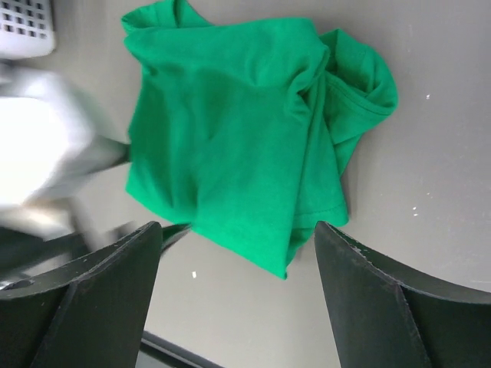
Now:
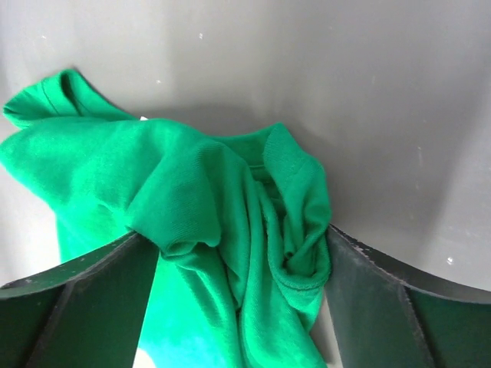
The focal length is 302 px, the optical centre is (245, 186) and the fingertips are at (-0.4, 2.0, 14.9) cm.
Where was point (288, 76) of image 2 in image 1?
out of view
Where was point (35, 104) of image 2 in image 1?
[144, 19]
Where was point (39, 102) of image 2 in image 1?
[147, 17]
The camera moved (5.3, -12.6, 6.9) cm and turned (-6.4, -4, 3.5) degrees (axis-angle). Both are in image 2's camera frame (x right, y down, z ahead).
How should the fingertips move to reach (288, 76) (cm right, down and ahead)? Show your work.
In image 1: out of view, so can't triangulate
Depth ≈ 13.1 cm
Right of the camera = (x - centre x) × depth / focal length = (288 - 245) × 13.1 / 302 = 1.9 cm
Down from the camera = (y - centre y) × depth / focal length = (76 - 186) × 13.1 / 302 = -4.8 cm
Offset = (right, down, depth) - fingertips = (1.9, -4.8, 13.1) - (-0.4, 2.0, 14.9) = (2.3, -6.8, -1.8) cm
Between the fingers? no
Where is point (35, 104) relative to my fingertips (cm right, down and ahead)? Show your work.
In image 1: (144, 19)
Lens distortion: small
With the camera's turn undone = (144, 19) rotated by (6.4, 4, -3.5) degrees = (149, -17)
Shift in y = -17 - 104 = -121 px
Pixels from centre = -17 - 186 = -203 px
Depth = (focal length × move down - pixels from centre × move ahead) / shift = (302 × (-12.6) - (-203) × 6.9) / (-121) = (-3805.2 - (-1400.7)) / (-121) = -2404.5 / (-121) = 19.9 cm
Right of the camera ≈ -14.1 cm
Down from the camera ≈ -5.5 cm
Offset = (right, down, depth) - fingertips = (-14.1, -5.5, 19.9) - (-0.4, 2.0, 14.9) = (-13.7, -7.5, 5.0) cm
Between the fingers? no
